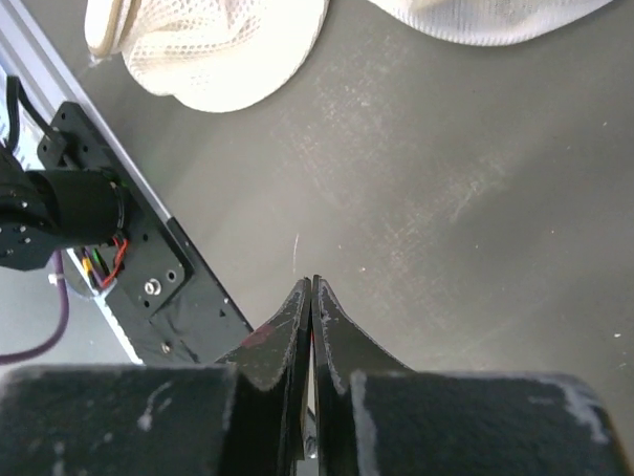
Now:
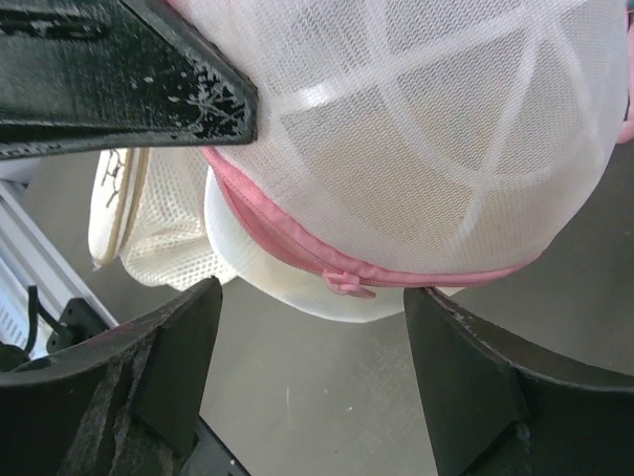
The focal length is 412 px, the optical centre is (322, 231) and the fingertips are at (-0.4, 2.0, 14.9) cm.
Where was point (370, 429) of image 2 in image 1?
[380, 293]
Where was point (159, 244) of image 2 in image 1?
[171, 46]
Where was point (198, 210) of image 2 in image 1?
out of view
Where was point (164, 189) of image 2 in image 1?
out of view
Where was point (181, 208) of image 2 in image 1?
out of view
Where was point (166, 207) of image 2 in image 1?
out of view
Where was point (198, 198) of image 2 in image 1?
out of view
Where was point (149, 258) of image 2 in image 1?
[156, 60]
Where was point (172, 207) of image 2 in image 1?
out of view
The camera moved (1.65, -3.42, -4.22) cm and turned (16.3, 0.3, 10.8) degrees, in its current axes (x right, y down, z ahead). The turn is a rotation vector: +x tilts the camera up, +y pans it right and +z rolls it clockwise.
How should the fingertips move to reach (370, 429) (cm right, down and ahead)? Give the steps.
Match in image 1: (380, 293)
Lens distortion: small
Corrected for the turn = (380, 293) rotated by (-16.3, -0.3, -10.8) degrees = (406, 408)
Shift in x = 406 - 370 = 36 px
Pixels from centre = 406 - 322 = 84 px
Depth = (focal length * move right - pixels from centre * move ahead) / shift = (412 * 1.65 - 84 * (-4.22)) / 36 = (679.8 - (-354.48)) / 36 = 1034.28 / 36 = 28.7 cm
Right of the camera ≈ 3.3 cm
Down from the camera ≈ 13.9 cm
Offset = (right, down, depth) - fingertips = (3.3, 13.9, 28.7) - (-0.4, 2.0, 14.9) = (3.7, 11.9, 13.8) cm
Between the fingers? no
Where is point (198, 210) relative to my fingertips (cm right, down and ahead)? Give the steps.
Match in image 1: out of view, so can't triangulate
Estimated depth ≈ 32.1 cm
Right of the camera = (x - centre x) * depth / focal length = (198 - 322) * 32.1 / 412 = -9.7 cm
Down from the camera = (y - centre y) * depth / focal length = (210 - 231) * 32.1 / 412 = -1.6 cm
Offset = (right, down, depth) - fingertips = (-9.7, -1.6, 32.1) - (-0.4, 2.0, 14.9) = (-9.3, -3.6, 17.2) cm
Between the fingers? no
